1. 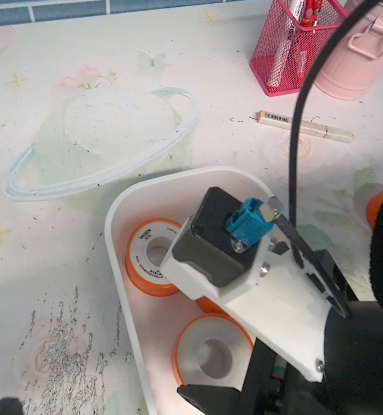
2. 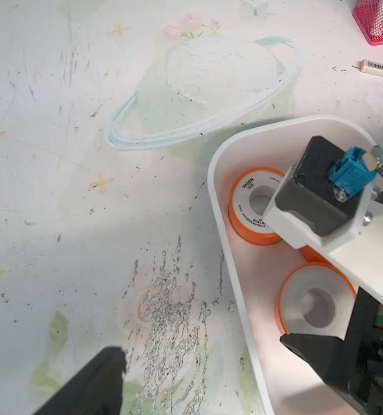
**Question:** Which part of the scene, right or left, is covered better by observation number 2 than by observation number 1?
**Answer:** left

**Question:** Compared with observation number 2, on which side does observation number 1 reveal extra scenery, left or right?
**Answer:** right

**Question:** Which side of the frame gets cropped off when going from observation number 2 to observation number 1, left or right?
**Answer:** left

